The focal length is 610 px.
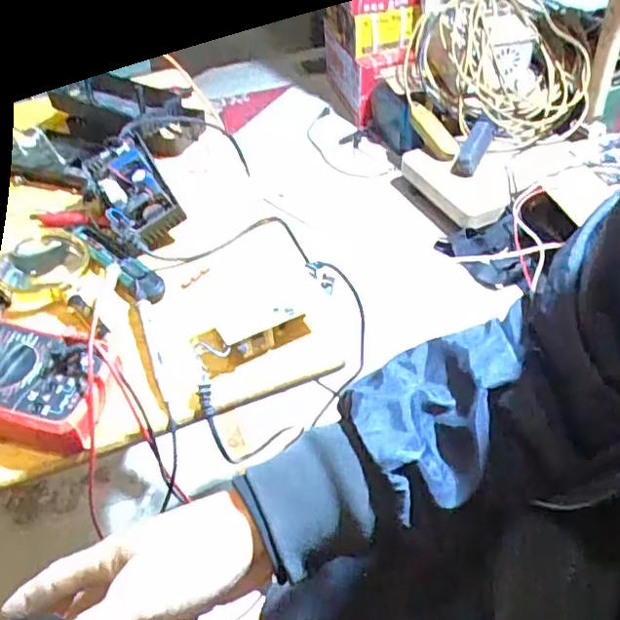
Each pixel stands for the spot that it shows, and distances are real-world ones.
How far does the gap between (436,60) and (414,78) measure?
6.9 centimetres

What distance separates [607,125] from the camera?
1.57m

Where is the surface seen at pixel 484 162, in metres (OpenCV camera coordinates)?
(0.419, -0.354, 1.456)

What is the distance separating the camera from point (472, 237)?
55.11 inches

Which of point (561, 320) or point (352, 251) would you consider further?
point (352, 251)

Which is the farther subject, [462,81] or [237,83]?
[237,83]

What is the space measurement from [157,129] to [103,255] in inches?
8.15

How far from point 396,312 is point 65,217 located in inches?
38.09

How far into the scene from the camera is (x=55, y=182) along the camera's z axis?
70.2cm

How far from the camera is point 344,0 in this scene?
4.907 ft

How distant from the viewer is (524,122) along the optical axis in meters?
1.52

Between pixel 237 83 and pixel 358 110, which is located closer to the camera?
pixel 358 110

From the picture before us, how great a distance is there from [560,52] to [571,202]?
38.4 cm

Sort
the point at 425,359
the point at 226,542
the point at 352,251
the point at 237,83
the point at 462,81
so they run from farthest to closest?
the point at 237,83 → the point at 352,251 → the point at 462,81 → the point at 425,359 → the point at 226,542

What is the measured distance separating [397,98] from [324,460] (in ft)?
4.46

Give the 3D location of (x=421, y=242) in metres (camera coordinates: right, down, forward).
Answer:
(0.263, -0.159, 1.430)

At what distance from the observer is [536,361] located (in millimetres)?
347

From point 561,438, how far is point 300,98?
1.65 meters

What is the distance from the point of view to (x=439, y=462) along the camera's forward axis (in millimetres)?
348

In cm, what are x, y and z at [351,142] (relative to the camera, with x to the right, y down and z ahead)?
(11.3, -45.6, 166.0)

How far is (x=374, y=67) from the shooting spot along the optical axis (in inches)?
62.32

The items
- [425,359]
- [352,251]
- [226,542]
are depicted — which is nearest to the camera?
[226,542]

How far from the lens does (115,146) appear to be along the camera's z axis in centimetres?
62.2
